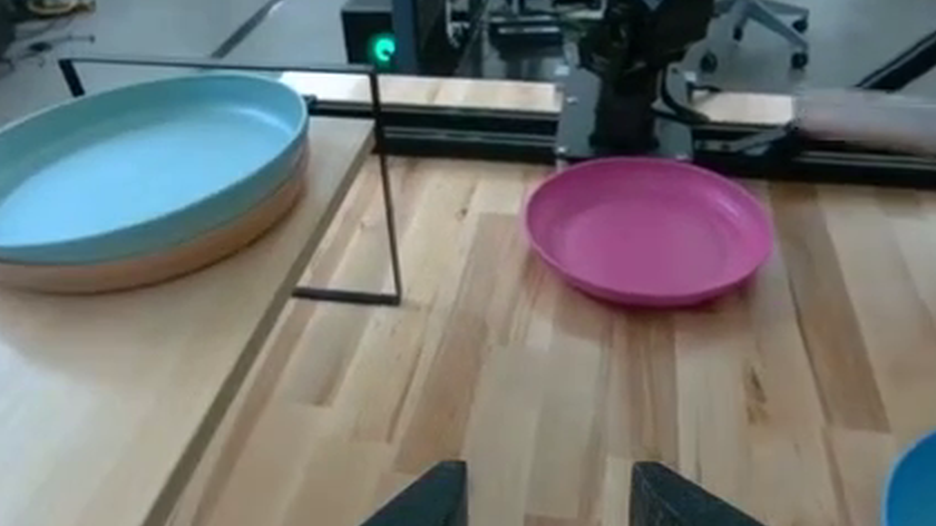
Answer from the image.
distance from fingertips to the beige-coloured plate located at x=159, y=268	11 inches
